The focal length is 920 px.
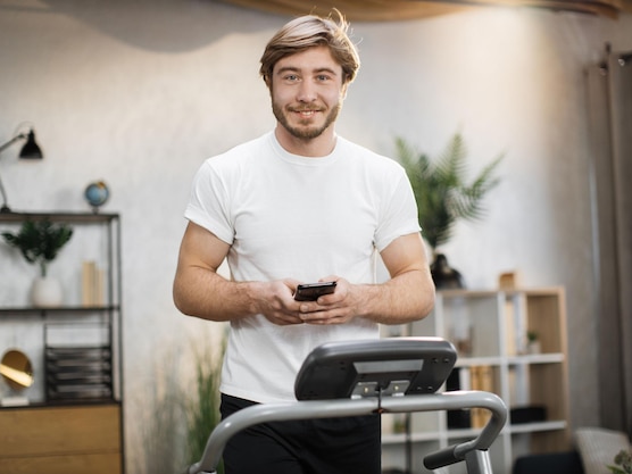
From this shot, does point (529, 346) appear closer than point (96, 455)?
No

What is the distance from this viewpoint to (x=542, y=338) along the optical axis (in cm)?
560

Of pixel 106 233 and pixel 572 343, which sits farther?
pixel 572 343

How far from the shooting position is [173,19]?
5.25m

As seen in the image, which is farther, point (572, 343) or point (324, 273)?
point (572, 343)

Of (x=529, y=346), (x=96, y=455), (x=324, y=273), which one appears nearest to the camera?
(x=324, y=273)

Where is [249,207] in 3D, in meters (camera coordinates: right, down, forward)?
(-0.14, -0.06, 1.99)

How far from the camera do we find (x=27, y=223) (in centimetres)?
467

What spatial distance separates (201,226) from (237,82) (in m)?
3.44

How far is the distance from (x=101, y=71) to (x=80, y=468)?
2129mm

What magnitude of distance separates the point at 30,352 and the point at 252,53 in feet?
6.88

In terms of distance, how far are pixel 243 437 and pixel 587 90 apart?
4757 millimetres

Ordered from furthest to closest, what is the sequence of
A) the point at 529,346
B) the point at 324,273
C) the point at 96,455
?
the point at 529,346, the point at 96,455, the point at 324,273

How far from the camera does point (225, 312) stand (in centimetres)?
194

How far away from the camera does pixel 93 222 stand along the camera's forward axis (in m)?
5.00

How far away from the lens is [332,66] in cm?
199

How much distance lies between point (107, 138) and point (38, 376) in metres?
1.33

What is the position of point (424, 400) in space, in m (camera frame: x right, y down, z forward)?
(0.20, 0.30, 1.68)

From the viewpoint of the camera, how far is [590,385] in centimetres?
596

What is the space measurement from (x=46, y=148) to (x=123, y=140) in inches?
16.2

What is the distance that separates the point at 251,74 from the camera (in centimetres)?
536

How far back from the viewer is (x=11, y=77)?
494 centimetres

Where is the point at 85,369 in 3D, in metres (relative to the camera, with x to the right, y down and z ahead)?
(-1.18, 0.68, 4.73)
